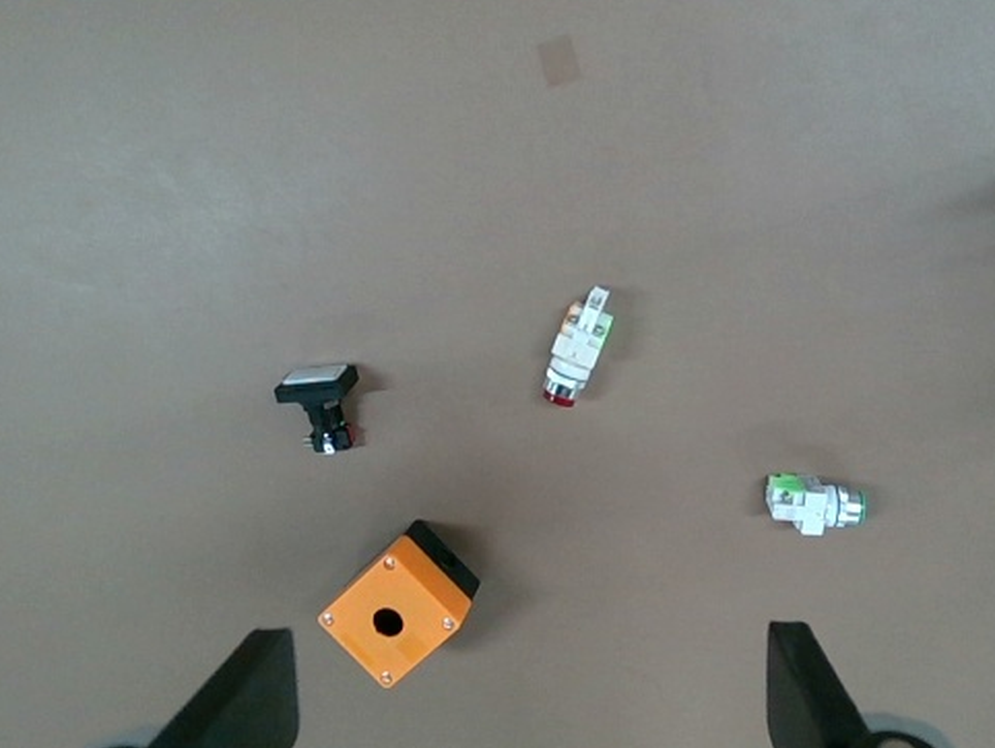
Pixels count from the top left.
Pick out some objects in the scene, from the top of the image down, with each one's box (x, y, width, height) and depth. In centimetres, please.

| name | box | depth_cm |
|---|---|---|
| white pneumatic fitting | [543, 285, 70, 122] | 53.1 |
| white pneumatic fitting | [766, 473, 101, 62] | 53.5 |
| orange box | [318, 521, 161, 167] | 54.8 |

